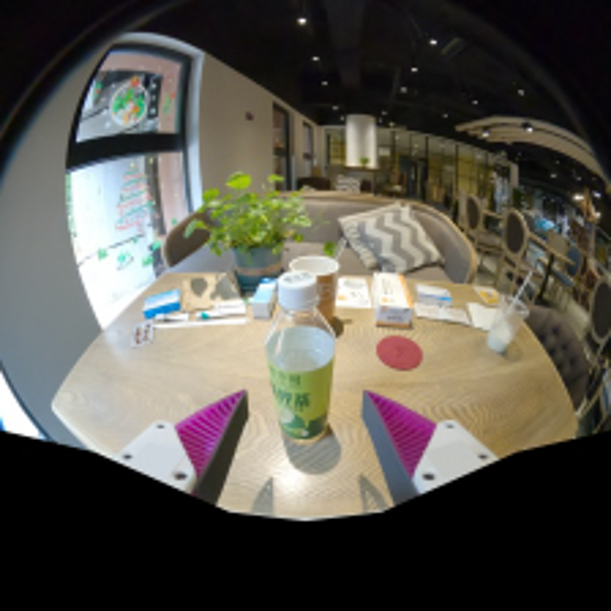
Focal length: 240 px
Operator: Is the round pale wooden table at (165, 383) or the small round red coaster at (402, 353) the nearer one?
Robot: The round pale wooden table.
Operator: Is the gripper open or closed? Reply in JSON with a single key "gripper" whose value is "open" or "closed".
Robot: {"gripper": "open"}
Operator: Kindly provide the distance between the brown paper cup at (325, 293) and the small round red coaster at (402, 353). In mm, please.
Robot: About 179 mm.
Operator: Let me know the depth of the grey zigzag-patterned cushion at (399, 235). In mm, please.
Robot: About 1215 mm.
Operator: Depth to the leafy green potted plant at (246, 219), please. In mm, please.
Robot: About 508 mm.
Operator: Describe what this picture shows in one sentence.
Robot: A gripper with purple-lined fingers reaches over a wooden table in a café-like room, with a bottle, cups, small boxes and a potted plant on the table and a sofa behind it.
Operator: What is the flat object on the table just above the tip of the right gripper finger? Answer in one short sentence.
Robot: It is a round red coaster.
